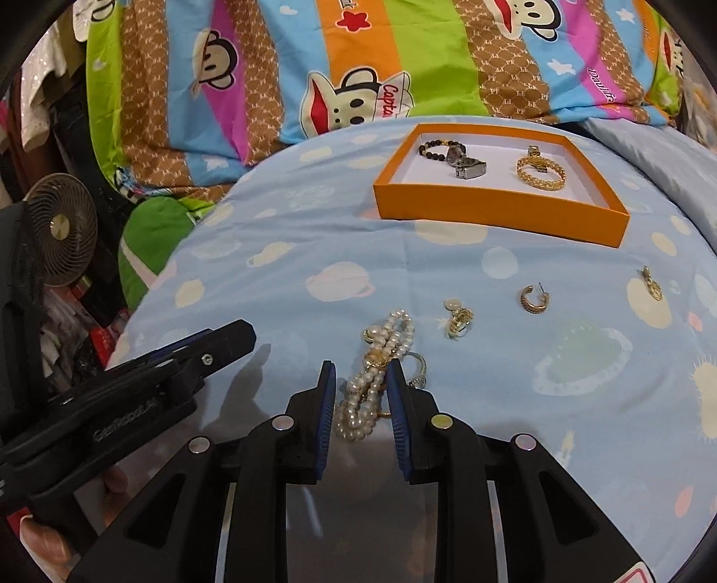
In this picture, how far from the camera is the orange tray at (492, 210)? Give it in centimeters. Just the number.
17.9
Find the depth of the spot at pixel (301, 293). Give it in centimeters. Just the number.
18.9
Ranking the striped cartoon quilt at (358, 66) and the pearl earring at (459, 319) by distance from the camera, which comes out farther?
striped cartoon quilt
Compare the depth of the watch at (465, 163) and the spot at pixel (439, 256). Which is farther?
watch at (465, 163)
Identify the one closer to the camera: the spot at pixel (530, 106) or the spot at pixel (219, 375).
spot at pixel (219, 375)
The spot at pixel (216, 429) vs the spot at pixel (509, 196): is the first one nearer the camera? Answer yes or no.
Yes
